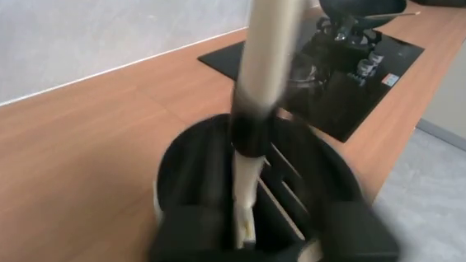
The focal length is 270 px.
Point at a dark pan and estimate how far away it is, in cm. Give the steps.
Pixel: (360, 0)
Edge pixels: (321, 6), (405, 6)
Apparent span = 405 - 321 = 84 px
True span ≈ 25.9 cm
Depth = focal length * true span / apparent span = 270 * 25.9 / 84 = 83.2 cm
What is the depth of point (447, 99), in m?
1.665
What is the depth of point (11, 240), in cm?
31.8
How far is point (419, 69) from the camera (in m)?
0.802
